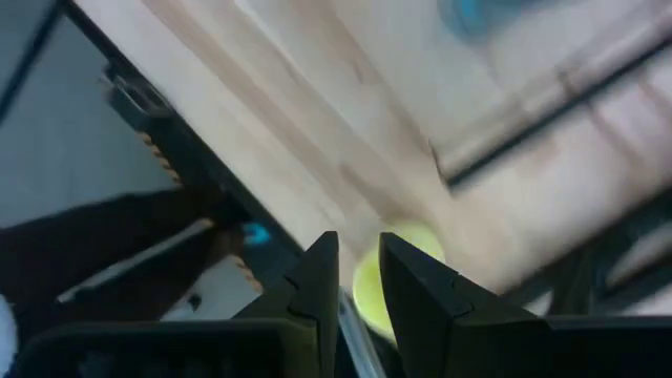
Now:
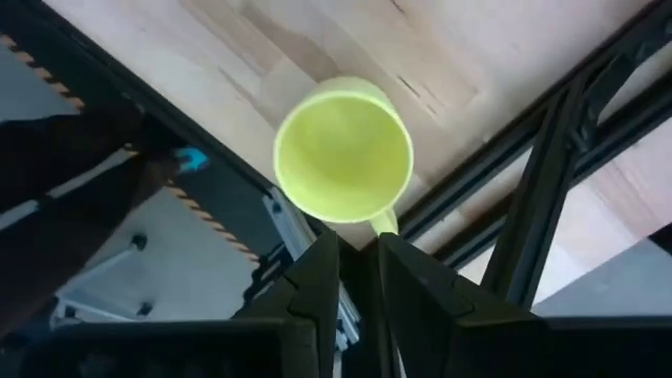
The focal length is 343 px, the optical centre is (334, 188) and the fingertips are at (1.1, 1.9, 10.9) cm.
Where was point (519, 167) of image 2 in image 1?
[547, 301]
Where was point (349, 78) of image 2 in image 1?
[411, 221]
